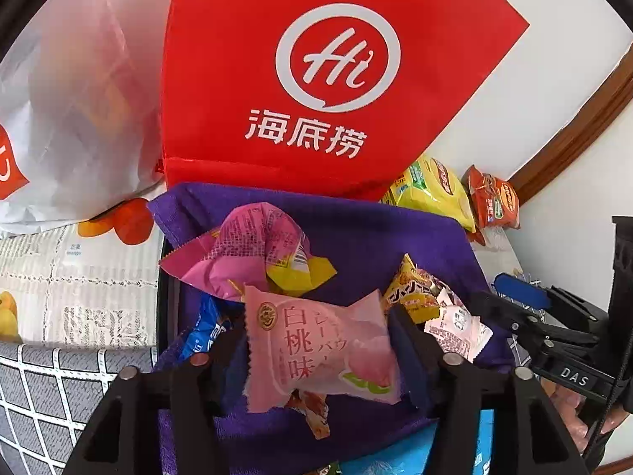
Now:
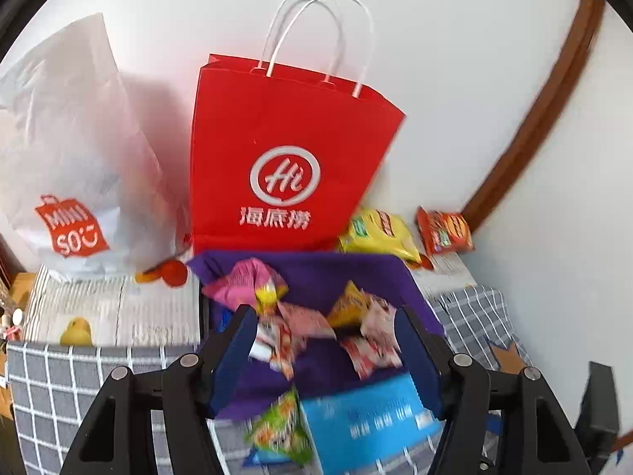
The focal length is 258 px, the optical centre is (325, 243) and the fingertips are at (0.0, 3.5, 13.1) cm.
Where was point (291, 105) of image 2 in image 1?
out of view
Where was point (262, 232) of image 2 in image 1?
[283, 155]
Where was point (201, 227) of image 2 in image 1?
[177, 141]
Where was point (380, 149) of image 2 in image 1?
[492, 55]
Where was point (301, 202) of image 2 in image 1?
[357, 109]
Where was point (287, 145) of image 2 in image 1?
[352, 4]
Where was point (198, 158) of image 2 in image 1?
[186, 9]
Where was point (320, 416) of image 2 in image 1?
out of view
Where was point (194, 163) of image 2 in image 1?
[175, 16]
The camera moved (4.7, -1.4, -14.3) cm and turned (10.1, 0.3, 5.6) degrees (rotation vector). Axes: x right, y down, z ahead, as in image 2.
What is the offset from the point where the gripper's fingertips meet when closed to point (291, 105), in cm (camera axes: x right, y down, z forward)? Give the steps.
In image 1: out of view, so can't triangulate
Depth by eye: about 23.2 cm
Right of the camera: about -3.4 cm
Down from the camera: about -13.9 cm
Offset = (right, down, depth) - fingertips = (-3.4, -13.9, 23.2) - (0.0, 3.5, 13.1) = (-3.4, -17.4, 10.1) cm
Between the fingers? no
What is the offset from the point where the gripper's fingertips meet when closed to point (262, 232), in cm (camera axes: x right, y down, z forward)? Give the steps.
In image 1: (283, 155)
Lens distortion: small
Corrected for the turn = (283, 155) rotated by (-10.1, -0.3, -5.6) degrees = (277, 208)
Disparity in y = 208 - 232 = -24 px
Pixels from centre = 208 - 243 = -35 px
Depth = (focal length * move down - pixels from centre * move ahead) / disparity = (258 * (-1.4) - (-35) * (-14.3)) / (-24) = (-361.2 - 500.5) / (-24) = -861.7 / (-24) = 35.9 cm
Right of the camera: about -9.0 cm
Down from the camera: about -1.6 cm
Offset = (right, down, depth) - fingertips = (-9.0, -1.6, 35.9) - (0.0, 3.5, 13.1) = (-9.0, -5.1, 22.8) cm
Between the fingers? no
